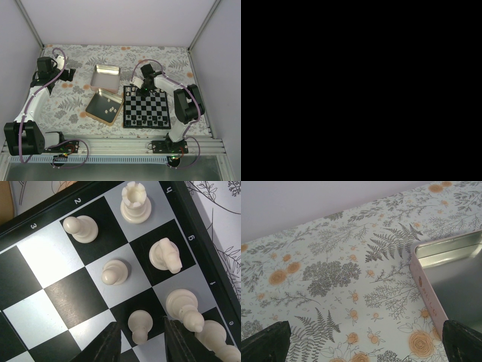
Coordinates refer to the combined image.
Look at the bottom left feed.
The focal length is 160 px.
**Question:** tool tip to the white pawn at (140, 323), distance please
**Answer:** Around 8 mm.

